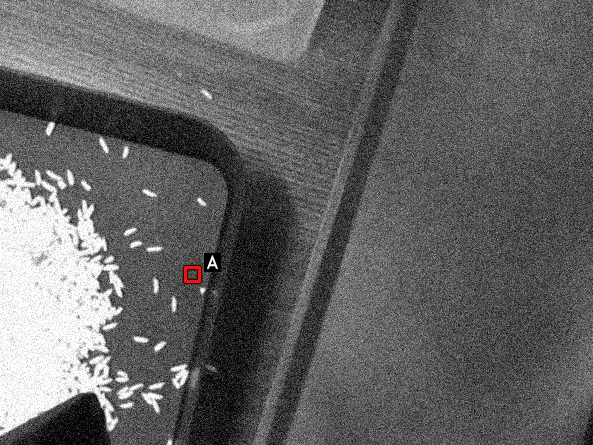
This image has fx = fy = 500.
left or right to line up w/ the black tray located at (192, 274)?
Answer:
left
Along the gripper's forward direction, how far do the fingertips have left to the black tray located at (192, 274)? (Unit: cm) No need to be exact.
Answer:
12
